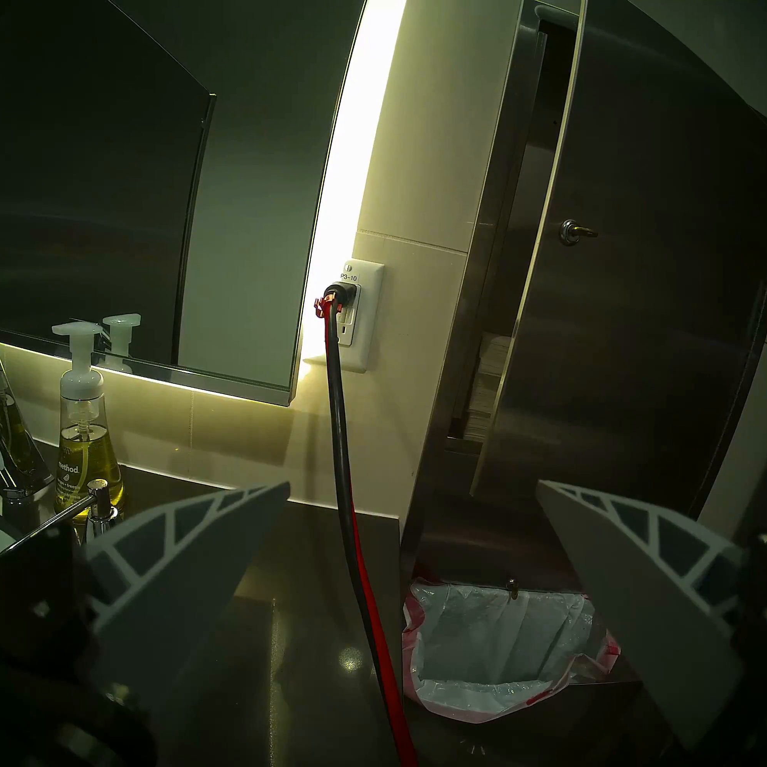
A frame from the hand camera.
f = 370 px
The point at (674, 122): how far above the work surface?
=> Measured up from the work surface, the point at (674, 122) is at 55.4 cm.
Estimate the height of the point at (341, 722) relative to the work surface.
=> Measured up from the work surface, the point at (341, 722) is at 0.0 cm.
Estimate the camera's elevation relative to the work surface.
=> The lens's height over the work surface is 32.0 cm.
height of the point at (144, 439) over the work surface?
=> Relative to the work surface, the height of the point at (144, 439) is 4.5 cm.
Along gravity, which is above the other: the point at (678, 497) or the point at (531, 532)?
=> Of the point at (678, 497) and the point at (531, 532), the point at (678, 497) is higher.
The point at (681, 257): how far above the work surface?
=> Relative to the work surface, the height of the point at (681, 257) is 39.8 cm.
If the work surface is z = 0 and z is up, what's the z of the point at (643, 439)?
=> Measured up from the work surface, the point at (643, 439) is at 16.8 cm.
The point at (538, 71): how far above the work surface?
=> The point at (538, 71) is 54.8 cm above the work surface.
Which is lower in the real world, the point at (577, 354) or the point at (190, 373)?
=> The one that's lower is the point at (190, 373).
